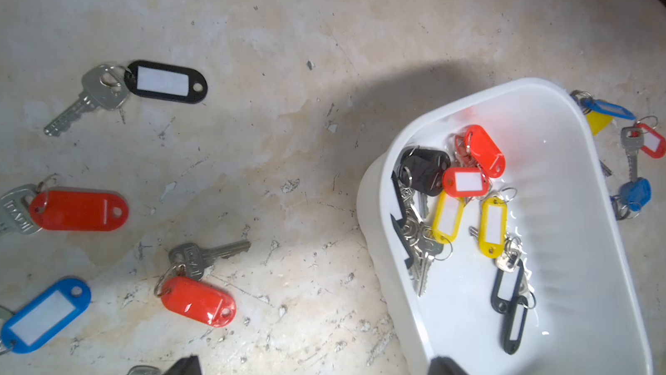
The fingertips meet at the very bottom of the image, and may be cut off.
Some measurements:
<question>The black tag at (156, 80) — how far ahead of the fingertips along the approach axis?
A) 13 centimeters
B) 2 centimeters
C) 3 centimeters
D) 7 centimeters</question>
<answer>A</answer>
<question>What is the vertical displacement of the blue tag at (595, 105) from the gripper axis in the tool frame?
A) down 5 centimeters
B) up 5 centimeters</question>
<answer>B</answer>
<question>lateral/vertical alignment correction for the silver key at (101, 94)
A) right 14 centimeters, down 7 centimeters
B) left 14 centimeters, up 7 centimeters
C) left 14 centimeters, down 7 centimeters
D) right 14 centimeters, up 7 centimeters</question>
<answer>B</answer>
